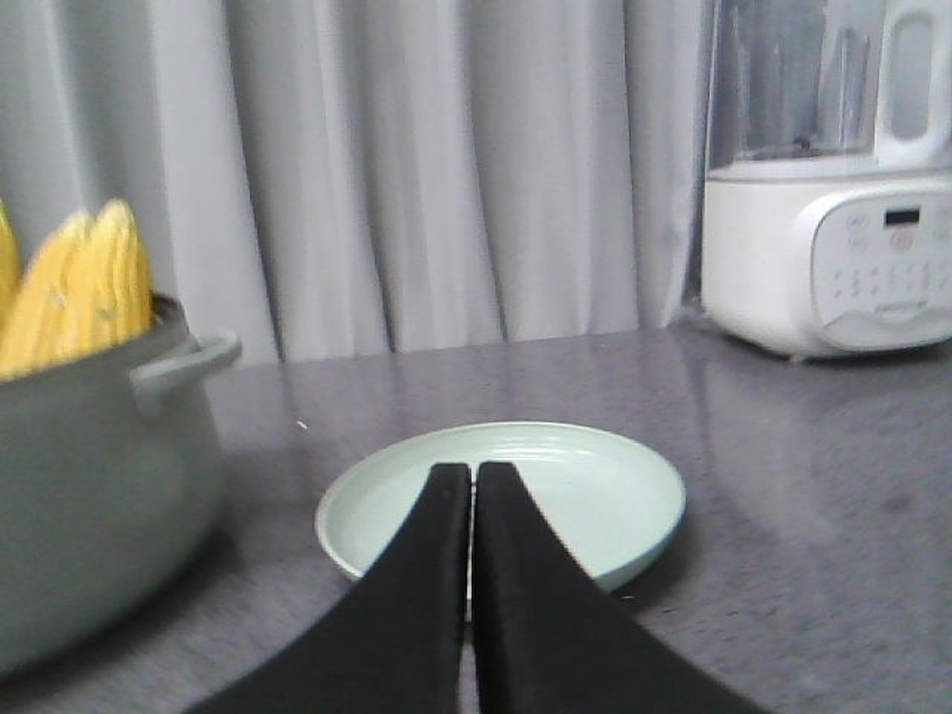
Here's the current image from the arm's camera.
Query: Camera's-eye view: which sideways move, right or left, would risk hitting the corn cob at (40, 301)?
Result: left
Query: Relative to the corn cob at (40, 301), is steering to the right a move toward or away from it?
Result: away from
